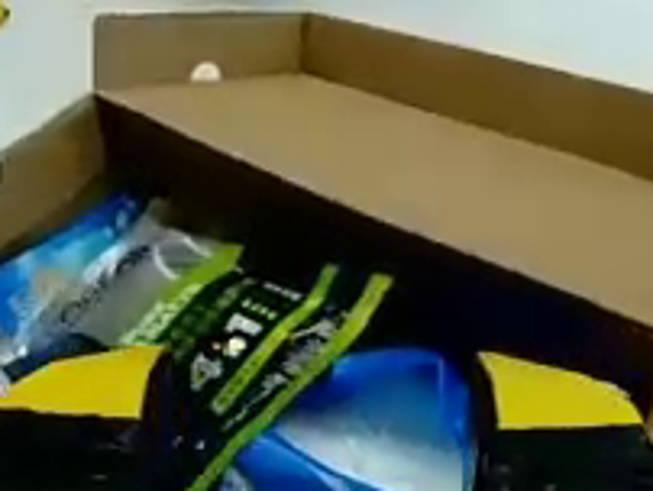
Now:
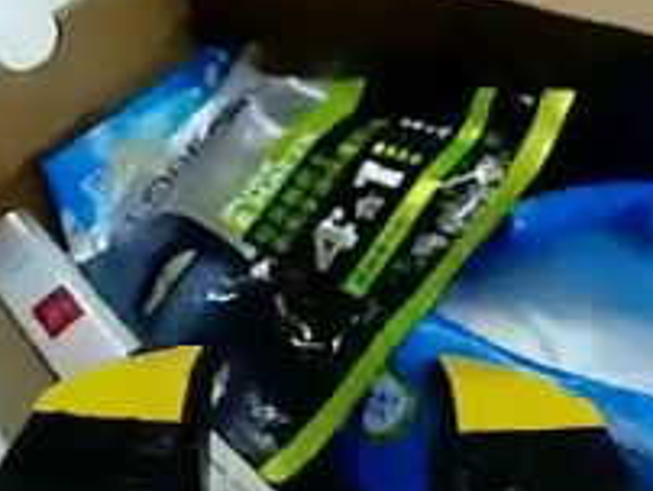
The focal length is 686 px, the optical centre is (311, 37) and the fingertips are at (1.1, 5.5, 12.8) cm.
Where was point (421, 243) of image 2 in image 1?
[268, 379]
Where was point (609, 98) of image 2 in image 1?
[420, 283]
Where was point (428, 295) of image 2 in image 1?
[267, 417]
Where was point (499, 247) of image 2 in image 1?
[323, 387]
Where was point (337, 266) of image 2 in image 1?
[206, 389]
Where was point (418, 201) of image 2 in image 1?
[269, 348]
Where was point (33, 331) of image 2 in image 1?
out of view
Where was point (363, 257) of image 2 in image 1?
[225, 385]
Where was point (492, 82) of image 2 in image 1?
[338, 260]
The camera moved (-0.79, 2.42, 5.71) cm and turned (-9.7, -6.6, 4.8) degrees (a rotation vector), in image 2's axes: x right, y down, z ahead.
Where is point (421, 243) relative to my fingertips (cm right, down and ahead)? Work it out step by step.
Match in image 1: (268, 379)
Lens distortion: too large to triangulate
Depth ≈ 15.5 cm
Right of the camera ≈ 2.6 cm
Down from the camera ≈ 4.9 cm
From the fingertips = (right, down, depth) - fingertips = (2.6, 4.9, 15.5) - (1.1, 5.5, 12.8) = (1.5, -0.6, 2.7) cm
Would closing now pinch that exact spot? no
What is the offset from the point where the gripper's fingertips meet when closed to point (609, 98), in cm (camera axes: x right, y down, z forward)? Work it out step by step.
Match in image 1: (420, 283)
Lens distortion: too large to triangulate
Depth ≈ 15.3 cm
Right of the camera ≈ 7.1 cm
Down from the camera ≈ 1.5 cm
From the fingertips = (right, down, depth) - fingertips = (7.1, 1.5, 15.3) - (1.1, 5.5, 12.8) = (6.0, -4.0, 2.5) cm
Would closing now pinch that exact spot? no
